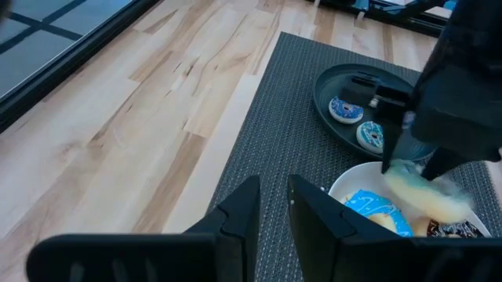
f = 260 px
If you want to line up with the blue-iced donut @ (346,113), is it a left or a right move?
=> right
Quick one: fingertip distance to the black plate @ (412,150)? Give it in cm.
=> It's 32.6 centimetres.
What advance is still needed to bring the fingertips level with the blue-iced donut @ (346,113)? Give it in cm.
=> Roughly 25.8 centimetres ahead of the tips.
